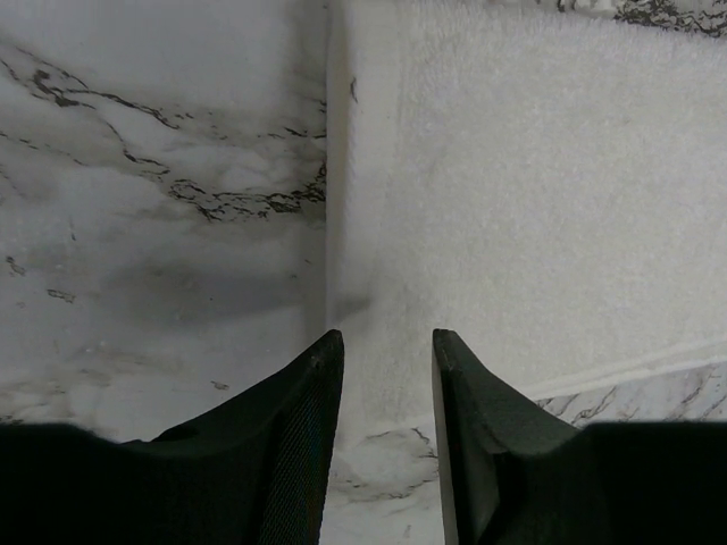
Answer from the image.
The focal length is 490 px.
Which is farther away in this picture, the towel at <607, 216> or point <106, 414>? The towel at <607, 216>.
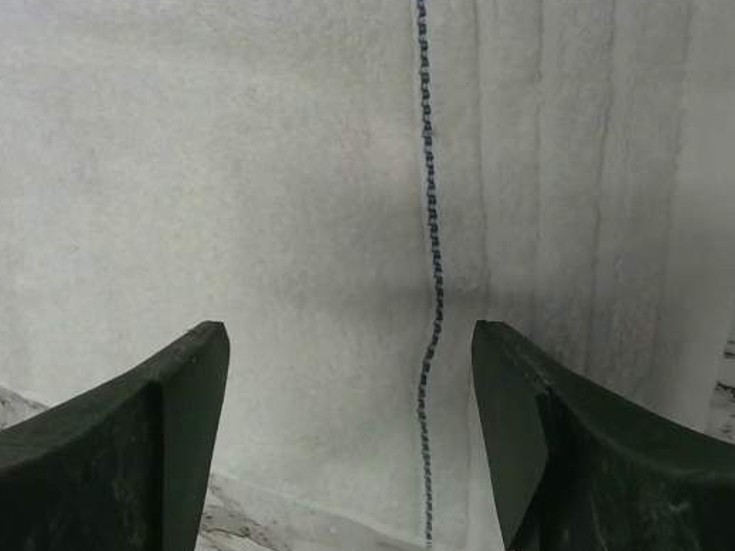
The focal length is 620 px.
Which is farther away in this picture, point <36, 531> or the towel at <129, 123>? The towel at <129, 123>.
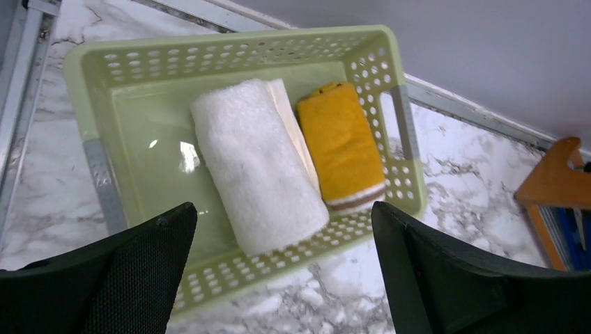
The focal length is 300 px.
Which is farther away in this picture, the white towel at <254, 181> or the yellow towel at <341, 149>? The yellow towel.
